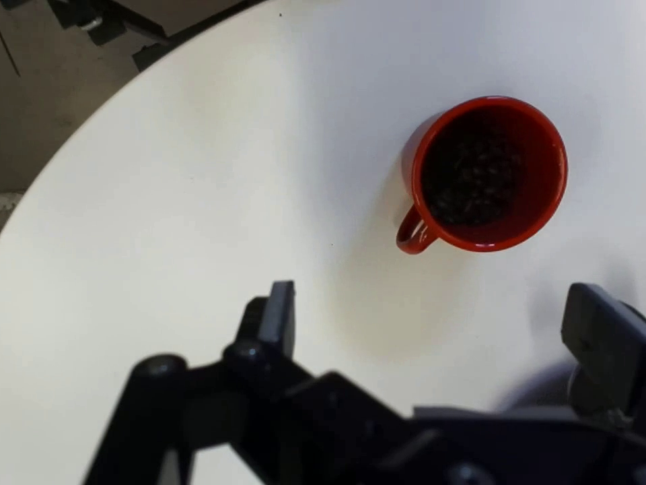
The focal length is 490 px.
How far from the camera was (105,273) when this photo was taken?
400 millimetres

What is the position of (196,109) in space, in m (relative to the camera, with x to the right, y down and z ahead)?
(-0.093, -0.097, 0.364)

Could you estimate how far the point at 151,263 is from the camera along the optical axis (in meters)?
0.40

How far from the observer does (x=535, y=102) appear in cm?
35.7

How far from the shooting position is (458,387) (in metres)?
0.42

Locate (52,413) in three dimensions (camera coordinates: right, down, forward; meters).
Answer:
(-0.237, 0.150, 0.439)

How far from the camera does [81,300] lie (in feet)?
1.33

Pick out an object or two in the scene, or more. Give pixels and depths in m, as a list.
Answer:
- cup [542,171]: 0.301 m

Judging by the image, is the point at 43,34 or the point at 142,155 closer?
the point at 142,155

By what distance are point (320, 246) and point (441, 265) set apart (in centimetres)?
9.7

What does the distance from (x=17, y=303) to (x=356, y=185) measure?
292 millimetres

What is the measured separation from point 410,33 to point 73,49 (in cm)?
106.8

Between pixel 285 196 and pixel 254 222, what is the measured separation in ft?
0.11

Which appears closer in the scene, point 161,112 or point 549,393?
point 161,112

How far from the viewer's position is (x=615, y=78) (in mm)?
351

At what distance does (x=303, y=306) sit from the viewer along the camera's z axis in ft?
1.32

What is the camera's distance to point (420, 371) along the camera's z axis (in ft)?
1.37

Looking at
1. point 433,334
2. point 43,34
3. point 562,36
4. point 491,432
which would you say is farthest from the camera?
point 43,34
